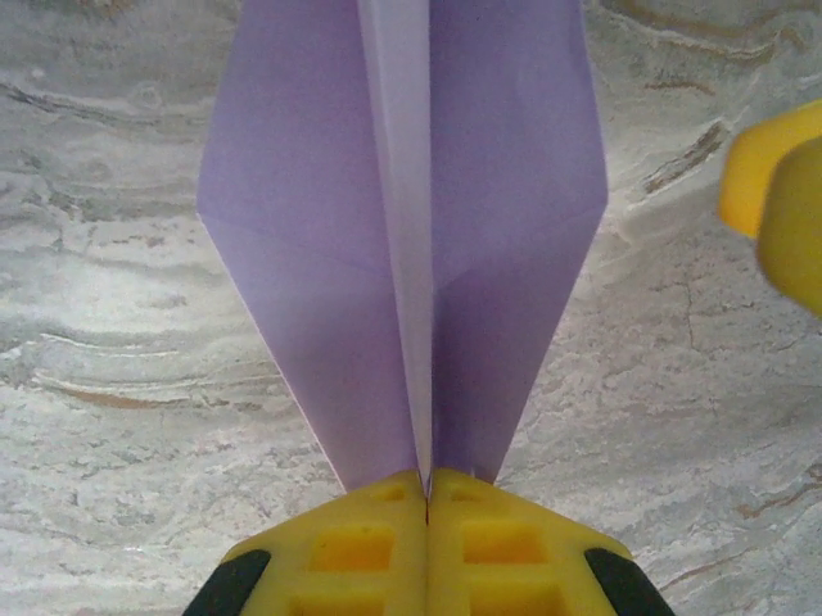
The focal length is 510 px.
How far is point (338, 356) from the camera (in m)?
0.11
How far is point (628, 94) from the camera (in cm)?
11.0
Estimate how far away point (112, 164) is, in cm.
9.1
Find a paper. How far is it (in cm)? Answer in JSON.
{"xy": [401, 198], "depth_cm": 10.1}
